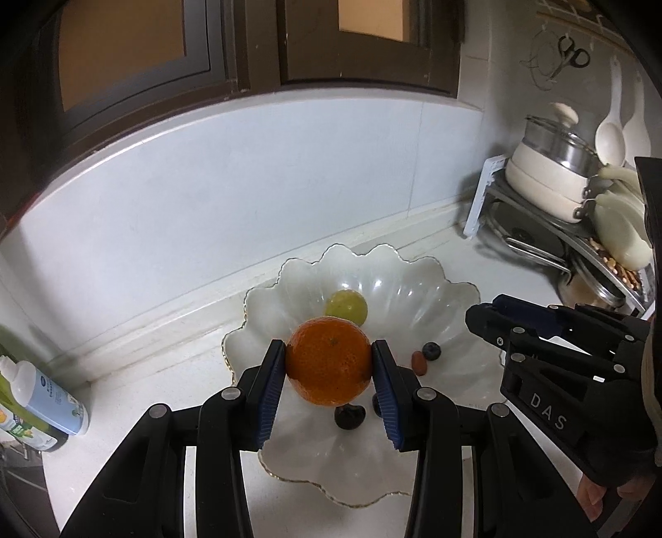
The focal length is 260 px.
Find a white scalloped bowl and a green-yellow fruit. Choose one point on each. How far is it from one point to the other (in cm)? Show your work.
White scalloped bowl: at (455, 289), depth ≈ 27.4 cm
Green-yellow fruit: at (345, 307), depth ≈ 27.9 cm
Offset in the image plane ≈ 13.2 cm
Depth offset = 27.9 - 27.4 = 0.5 cm
Distance = √(offset in the image plane² + depth offset²) = √(13.2² + 0.5²) = 13.2 cm
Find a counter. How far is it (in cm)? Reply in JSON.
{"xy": [137, 385], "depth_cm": 24.4}
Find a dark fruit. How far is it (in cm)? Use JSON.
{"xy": [350, 417], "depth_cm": 20.8}
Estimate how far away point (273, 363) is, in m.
0.096
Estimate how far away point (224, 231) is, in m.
0.255
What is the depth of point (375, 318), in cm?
31.0
